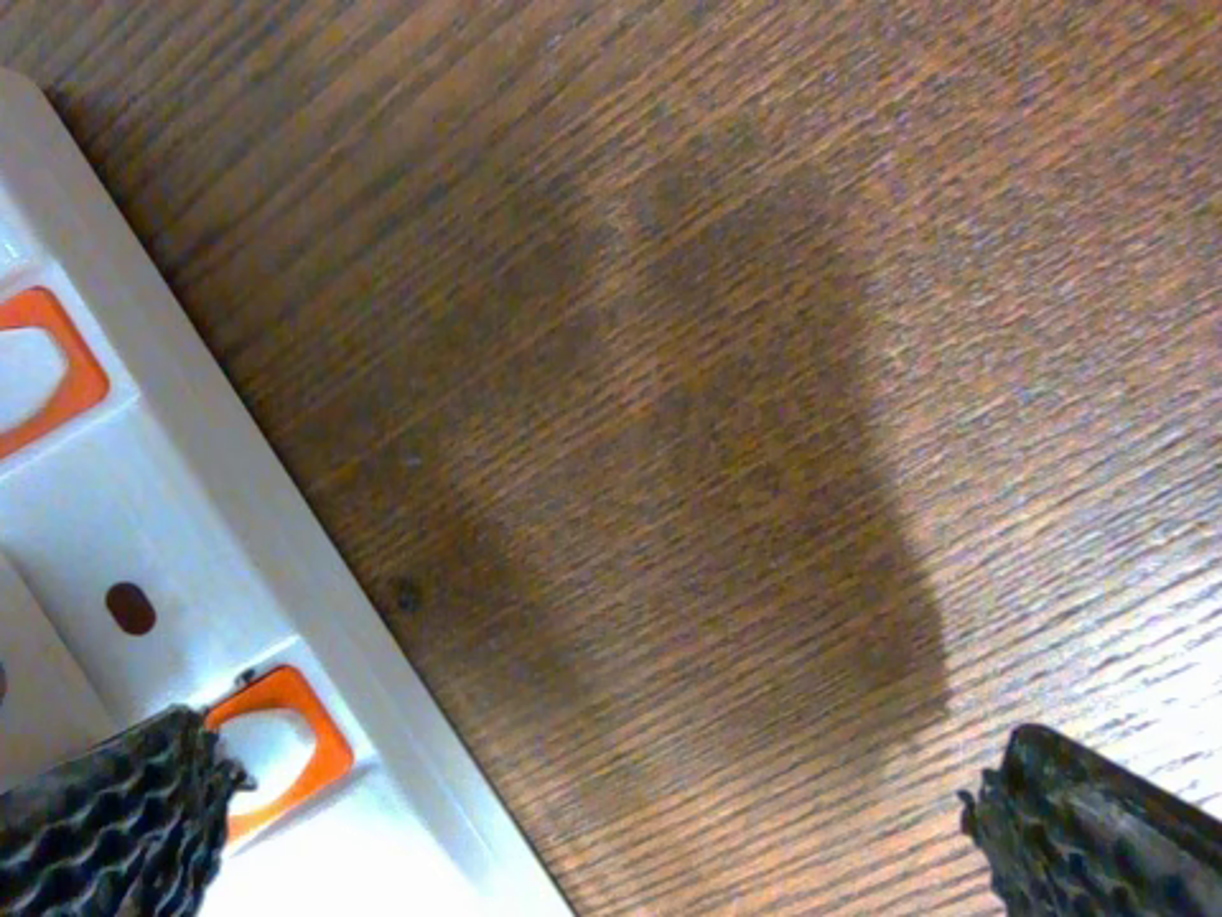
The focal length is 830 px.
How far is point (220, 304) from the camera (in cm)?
11.9
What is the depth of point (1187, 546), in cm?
10.0
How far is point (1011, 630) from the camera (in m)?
0.106
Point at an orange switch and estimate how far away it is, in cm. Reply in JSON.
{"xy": [273, 722], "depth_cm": 10.1}
